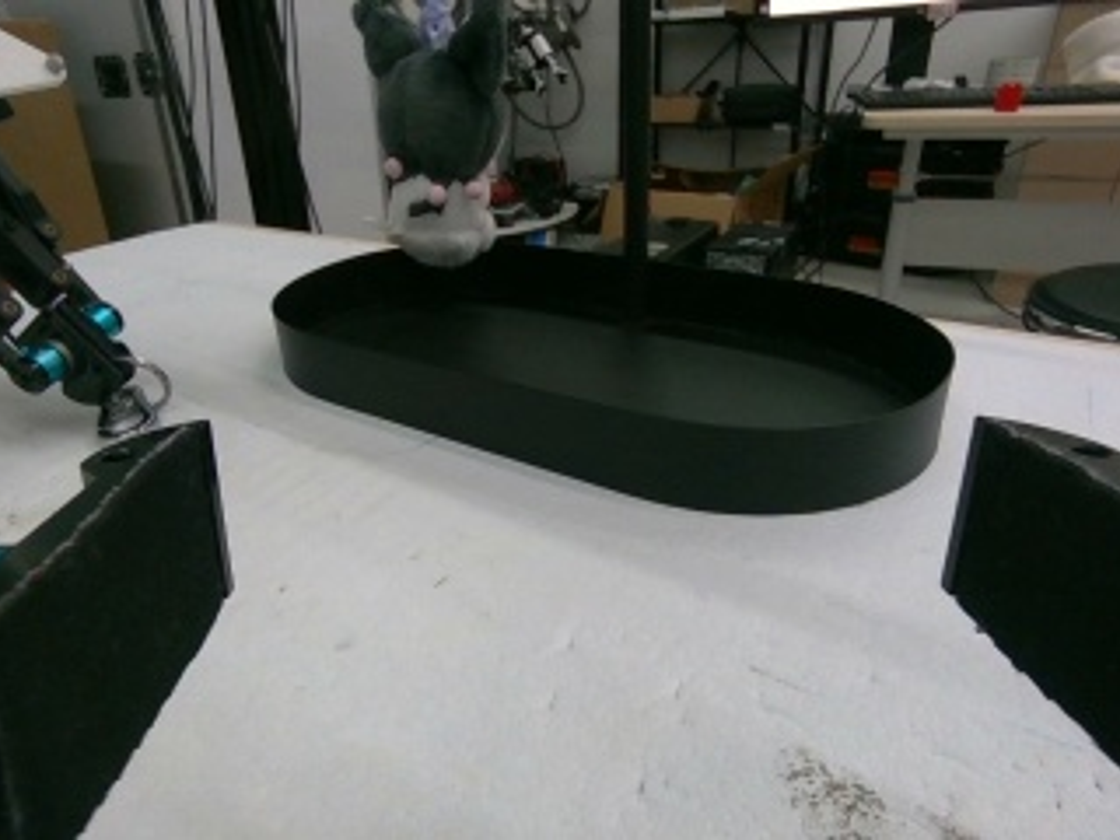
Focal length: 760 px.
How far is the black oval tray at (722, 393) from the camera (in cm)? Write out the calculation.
True span ≈ 24.7 cm
Opposite edges: (277, 331), (940, 421)
Span in the image = √((940 − 277)² + (421 − 331)²) = 669 px
Distance = focal length × true span ÷ span in the image = 760 × 24.7 ÷ 669 = 28.1 cm
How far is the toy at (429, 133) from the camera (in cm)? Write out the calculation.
True span ≈ 5.7 cm
Opposite edges: (379, 133), (498, 133)
Span in the image = 498 − 379 = 119 px
Distance = focal length × true span ÷ span in the image = 760 × 5.7 ÷ 119 = 36.4 cm
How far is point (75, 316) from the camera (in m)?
0.30
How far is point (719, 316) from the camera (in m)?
0.36
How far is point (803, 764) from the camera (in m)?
0.15
